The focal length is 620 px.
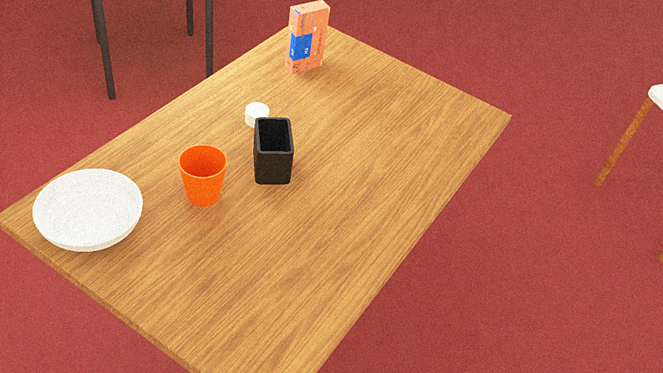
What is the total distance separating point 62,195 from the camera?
3.797ft

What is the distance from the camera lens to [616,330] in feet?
6.494

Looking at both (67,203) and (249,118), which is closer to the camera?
(67,203)

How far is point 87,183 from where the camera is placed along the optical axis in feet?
3.872

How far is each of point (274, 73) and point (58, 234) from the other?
26.25 inches

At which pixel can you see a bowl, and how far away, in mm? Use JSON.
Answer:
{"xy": [88, 209], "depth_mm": 1172}

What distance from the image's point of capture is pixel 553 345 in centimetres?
190.9

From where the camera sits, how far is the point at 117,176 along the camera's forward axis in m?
1.176

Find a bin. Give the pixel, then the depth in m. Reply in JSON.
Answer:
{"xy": [273, 140], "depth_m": 1.339}

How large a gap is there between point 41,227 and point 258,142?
1.386ft

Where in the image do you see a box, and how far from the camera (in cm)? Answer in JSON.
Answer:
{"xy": [306, 35], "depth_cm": 149.7}

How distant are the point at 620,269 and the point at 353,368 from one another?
1.042 m

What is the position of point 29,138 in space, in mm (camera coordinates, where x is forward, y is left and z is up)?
(2210, 1071, 172)

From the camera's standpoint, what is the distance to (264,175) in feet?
4.146

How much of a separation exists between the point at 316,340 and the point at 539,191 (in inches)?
62.10

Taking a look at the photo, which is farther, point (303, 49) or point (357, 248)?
point (303, 49)

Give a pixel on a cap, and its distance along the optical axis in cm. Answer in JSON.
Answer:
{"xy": [254, 112], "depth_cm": 138.7}

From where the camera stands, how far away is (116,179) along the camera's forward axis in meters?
1.180

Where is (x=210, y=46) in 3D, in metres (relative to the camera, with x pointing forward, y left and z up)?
(2.388, 0.463, 0.537)

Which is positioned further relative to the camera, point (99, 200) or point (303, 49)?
point (303, 49)

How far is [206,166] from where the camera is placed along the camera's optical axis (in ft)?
4.054
